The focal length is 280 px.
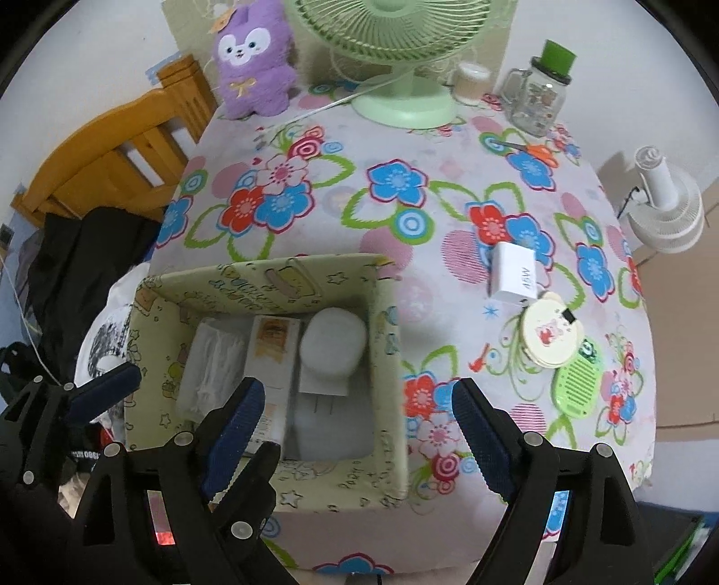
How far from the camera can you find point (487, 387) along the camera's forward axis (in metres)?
0.231

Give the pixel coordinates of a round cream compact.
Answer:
(552, 333)

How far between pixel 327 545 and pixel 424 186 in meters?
0.400

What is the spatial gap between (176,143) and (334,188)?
49.9cm

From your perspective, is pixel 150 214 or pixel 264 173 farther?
pixel 150 214

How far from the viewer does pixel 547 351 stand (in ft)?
0.740

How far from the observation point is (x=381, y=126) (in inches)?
13.42

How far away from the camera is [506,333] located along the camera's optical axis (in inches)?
9.68

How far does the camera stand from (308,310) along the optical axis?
0.749ft

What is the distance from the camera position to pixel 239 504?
0.072 meters

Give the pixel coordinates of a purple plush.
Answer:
(254, 59)

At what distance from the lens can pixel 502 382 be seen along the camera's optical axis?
23.2 centimetres

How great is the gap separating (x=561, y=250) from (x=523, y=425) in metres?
0.215

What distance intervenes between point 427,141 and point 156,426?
0.449m

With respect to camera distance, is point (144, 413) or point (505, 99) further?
point (505, 99)

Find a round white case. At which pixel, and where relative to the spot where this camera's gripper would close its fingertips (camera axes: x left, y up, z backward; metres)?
[332, 342], offset (0.019, 0.012, -0.067)

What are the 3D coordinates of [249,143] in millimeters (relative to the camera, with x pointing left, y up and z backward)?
(163, 249, -343)

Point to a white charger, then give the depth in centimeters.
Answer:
[514, 275], 23.7 centimeters

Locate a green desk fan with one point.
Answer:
(404, 108)

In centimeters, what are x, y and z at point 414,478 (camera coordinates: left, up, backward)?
(-5.1, -15.3, -21.1)

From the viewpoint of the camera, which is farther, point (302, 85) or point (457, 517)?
point (302, 85)

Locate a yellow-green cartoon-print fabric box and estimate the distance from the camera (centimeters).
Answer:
(386, 342), 15.3 centimeters

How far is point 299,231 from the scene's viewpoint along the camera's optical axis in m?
0.288
